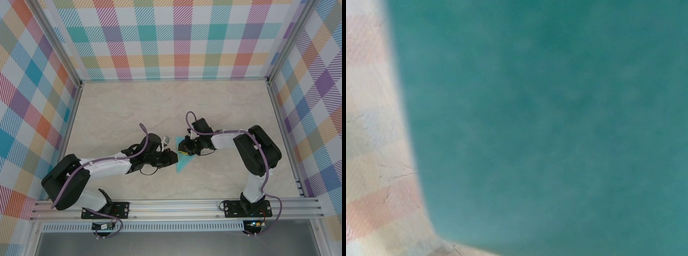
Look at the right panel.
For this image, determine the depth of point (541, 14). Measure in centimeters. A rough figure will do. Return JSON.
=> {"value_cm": 6}
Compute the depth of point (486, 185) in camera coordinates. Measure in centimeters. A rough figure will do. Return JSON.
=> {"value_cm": 8}
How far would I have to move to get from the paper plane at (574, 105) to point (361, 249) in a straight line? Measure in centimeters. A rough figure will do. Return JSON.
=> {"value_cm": 29}
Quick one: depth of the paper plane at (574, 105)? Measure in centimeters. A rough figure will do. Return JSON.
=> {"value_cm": 6}
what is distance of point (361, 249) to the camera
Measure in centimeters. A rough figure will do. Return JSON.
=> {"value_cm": 28}
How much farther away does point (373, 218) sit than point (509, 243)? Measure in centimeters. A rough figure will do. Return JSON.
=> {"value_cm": 13}
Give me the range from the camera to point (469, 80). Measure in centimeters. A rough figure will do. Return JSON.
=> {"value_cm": 7}
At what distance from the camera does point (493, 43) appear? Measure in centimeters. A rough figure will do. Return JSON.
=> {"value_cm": 7}
